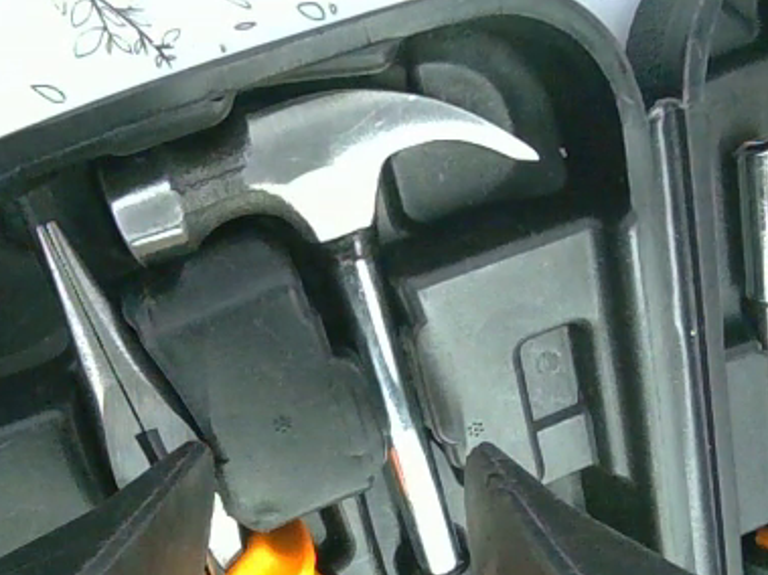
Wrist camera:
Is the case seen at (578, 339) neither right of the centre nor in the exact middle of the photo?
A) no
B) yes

A) no

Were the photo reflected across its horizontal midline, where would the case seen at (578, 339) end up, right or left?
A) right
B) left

A) right

